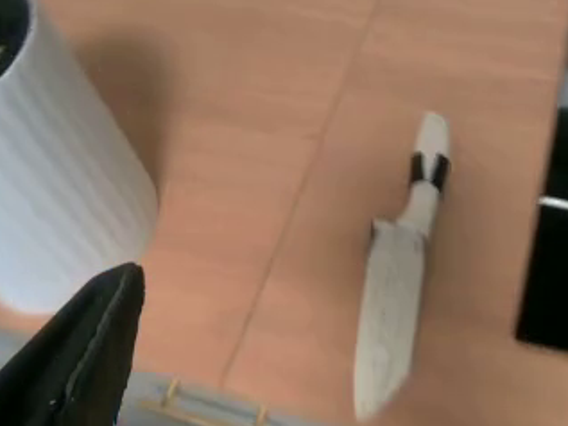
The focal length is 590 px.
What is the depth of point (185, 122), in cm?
54.6
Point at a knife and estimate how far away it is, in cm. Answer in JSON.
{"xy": [395, 303], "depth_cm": 44.4}
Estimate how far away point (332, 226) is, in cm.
48.7
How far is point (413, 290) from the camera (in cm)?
44.5
